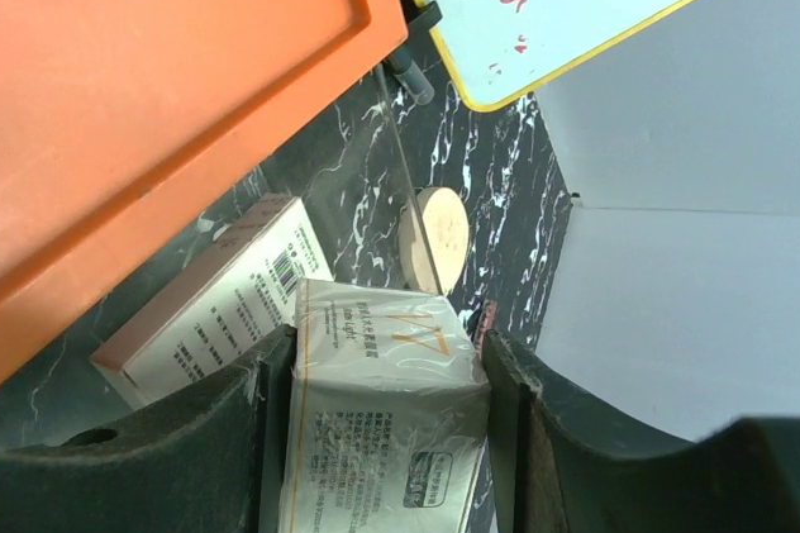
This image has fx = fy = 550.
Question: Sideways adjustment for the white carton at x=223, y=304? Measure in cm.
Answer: Left 4.8 cm

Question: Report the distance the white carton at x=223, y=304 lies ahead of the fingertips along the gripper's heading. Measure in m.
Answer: 0.012 m

